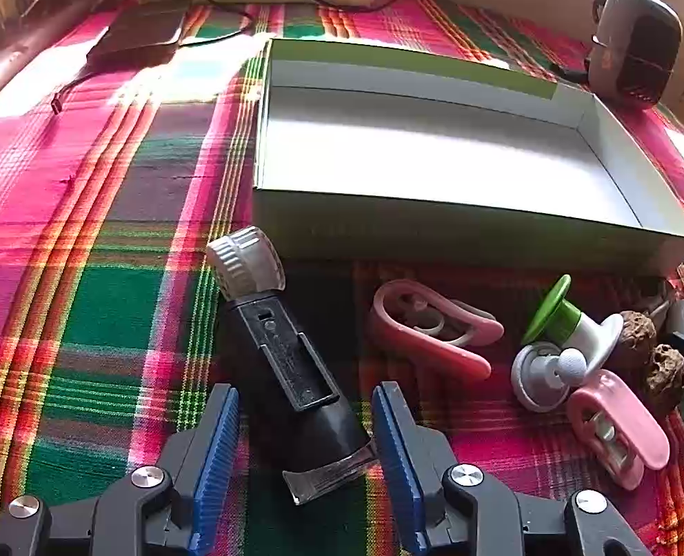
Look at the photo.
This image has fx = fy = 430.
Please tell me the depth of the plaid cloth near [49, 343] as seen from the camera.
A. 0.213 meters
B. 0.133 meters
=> B.
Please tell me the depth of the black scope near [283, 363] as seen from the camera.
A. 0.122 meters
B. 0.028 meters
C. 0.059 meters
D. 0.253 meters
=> A.
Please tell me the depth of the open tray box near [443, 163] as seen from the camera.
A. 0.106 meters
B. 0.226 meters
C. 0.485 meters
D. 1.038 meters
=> B.
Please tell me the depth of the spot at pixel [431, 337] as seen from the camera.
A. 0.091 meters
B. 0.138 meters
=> B.
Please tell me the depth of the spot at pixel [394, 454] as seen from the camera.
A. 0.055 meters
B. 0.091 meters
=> B.
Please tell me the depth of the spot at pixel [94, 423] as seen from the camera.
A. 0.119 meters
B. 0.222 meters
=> A.
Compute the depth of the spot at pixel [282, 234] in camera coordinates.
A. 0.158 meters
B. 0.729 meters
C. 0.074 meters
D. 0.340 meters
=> A.
